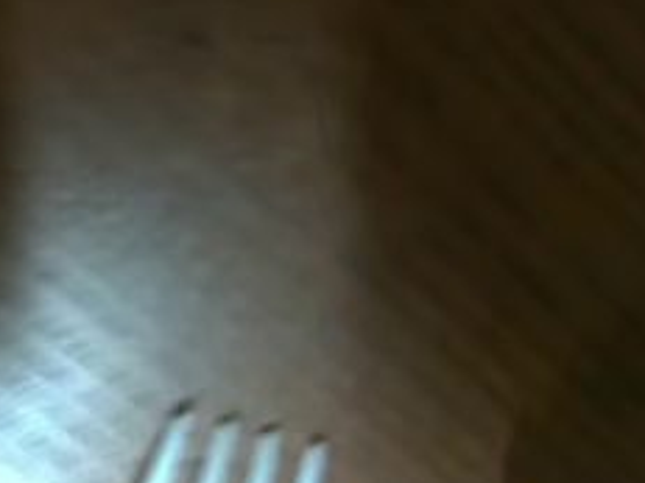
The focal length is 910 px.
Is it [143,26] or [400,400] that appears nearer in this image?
[143,26]

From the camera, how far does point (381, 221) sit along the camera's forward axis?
9.5cm

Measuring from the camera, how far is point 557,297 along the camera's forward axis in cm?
10.1

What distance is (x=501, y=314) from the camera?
10.1 cm

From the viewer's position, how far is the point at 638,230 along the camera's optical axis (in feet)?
0.33

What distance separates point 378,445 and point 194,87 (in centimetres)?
4.7

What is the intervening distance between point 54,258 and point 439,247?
1.56 inches

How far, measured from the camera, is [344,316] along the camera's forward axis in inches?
3.90

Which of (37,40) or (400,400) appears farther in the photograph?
(400,400)

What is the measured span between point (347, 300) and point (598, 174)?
0.089 feet

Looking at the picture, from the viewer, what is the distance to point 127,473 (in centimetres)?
10.3

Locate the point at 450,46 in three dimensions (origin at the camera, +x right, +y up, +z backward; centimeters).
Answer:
(1.1, 1.8, -8.9)

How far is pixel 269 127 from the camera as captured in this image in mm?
90

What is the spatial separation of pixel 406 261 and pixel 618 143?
2.3cm

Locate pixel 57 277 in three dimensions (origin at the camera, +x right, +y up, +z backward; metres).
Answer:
(-0.028, -0.004, -0.093)

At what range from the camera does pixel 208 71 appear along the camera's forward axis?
0.09m

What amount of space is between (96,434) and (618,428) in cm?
5.9

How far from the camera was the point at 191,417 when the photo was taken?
10.1 cm

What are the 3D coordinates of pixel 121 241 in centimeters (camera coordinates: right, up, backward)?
(-2.1, 0.0, -9.2)
